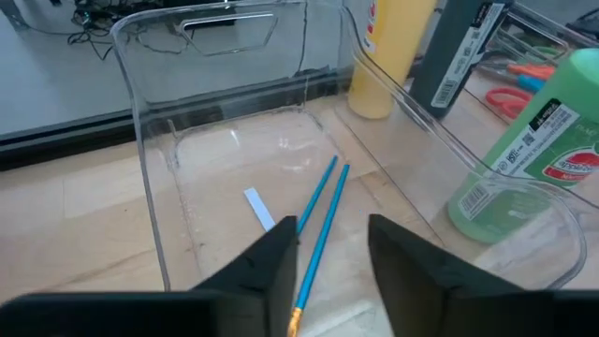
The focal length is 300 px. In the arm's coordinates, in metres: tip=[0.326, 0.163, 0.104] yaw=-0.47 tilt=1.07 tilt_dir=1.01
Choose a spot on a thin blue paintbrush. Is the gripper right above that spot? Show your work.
Thin blue paintbrush: pixel (319, 248)
Going straight down, the gripper lands at: (291, 317)
Gap right in the picture ≈ 0.020 m
Gap up in the picture ≈ 0.047 m
Picture right, in the arm's axes = (cos(yaw), sin(yaw)) = (cos(-0.47), sin(-0.47)) = (0.892, -0.453)
Picture up, in the arm's axes = (-sin(yaw), cos(yaw)) = (0.453, 0.892)
Move = gap right * picture right + gap up * picture up = 0.020 * (0.892, -0.453) + 0.047 * (0.453, 0.892) = (0.039, 0.033) m
New position = tip + move = (0.326, 0.163) + (0.039, 0.033) = (0.365, 0.196) m
Length of the move = sqrt(0.039^2 + 0.033^2) = 0.051 m
Lined up (within 0.02 m)? 0.051 >= 0.02, so no
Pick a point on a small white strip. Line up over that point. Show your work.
Small white strip: pixel (250, 192)
Going straight down, the gripper lands at: (291, 317)
Gap right in the picture ≈ -0.036 m
Gap up in the picture ≈ 0.096 m
Picture right, in the arm's axes = (cos(yaw), sin(yaw)) = (cos(-0.47), sin(-0.47)) = (0.892, -0.453)
Picture up, in the arm's axes = (-sin(yaw), cos(yaw)) = (0.453, 0.892)
Move = gap right * picture right + gap up * picture up = -0.036 * (0.892, -0.453) + 0.096 * (0.453, 0.892) = (0.011, 0.102) m
New position = tip + move = (0.326, 0.163) + (0.011, 0.102) = (0.337, 0.265) m
Length of the move = sqrt(0.011^2 + 0.102^2) = 0.103 m
Lined up already (within 0.02 m)? 0.103 >= 0.02, so no
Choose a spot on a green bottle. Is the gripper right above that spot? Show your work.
Green bottle: pixel (546, 150)
Going straight down, the gripper lands at: (291, 317)
Gap right in the picture ≈ 0.129 m
Gap up in the picture ≈ 0.061 m
Picture right, in the arm's axes = (cos(yaw), sin(yaw)) = (cos(-0.47), sin(-0.47)) = (0.892, -0.453)
Picture up, in the arm's axes = (-sin(yaw), cos(yaw)) = (0.453, 0.892)
Move = gap right * picture right + gap up * picture up = 0.129 * (0.892, -0.453) + 0.061 * (0.453, 0.892) = (0.143, -0.004) m
New position = tip + move = (0.326, 0.163) + (0.143, -0.004) = (0.469, 0.159) m
Length of the move = sqrt(0.143^2 + (-0.004)^2) = 0.143 m
Lined up (within 0.02 m)? 0.143 >= 0.02, so no
